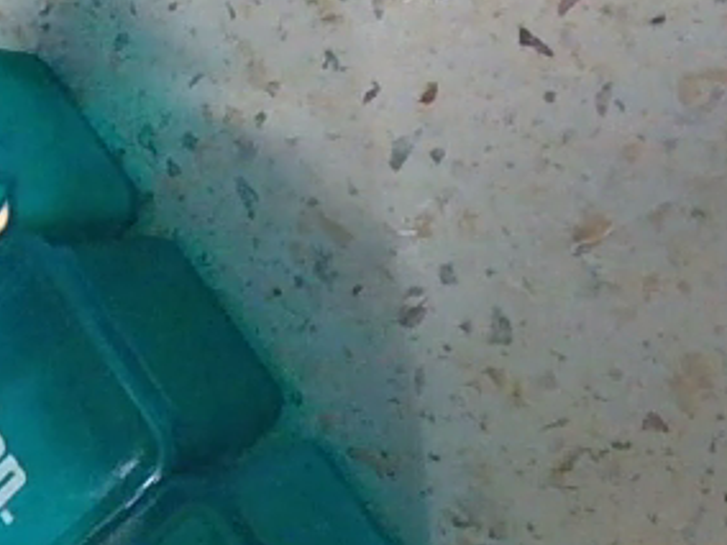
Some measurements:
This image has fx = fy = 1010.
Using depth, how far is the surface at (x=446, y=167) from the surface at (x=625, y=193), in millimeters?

I'd say 19 millimeters.

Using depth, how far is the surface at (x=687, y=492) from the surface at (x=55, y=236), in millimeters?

I'd say 69 millimeters.

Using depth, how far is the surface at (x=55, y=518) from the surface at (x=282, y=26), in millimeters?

I'd say 56 millimeters.

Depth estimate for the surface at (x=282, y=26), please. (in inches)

Estimated at 4.3 inches.

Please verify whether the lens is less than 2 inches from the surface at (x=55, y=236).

no

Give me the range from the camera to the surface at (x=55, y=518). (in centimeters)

I'd say 10.2 centimeters.

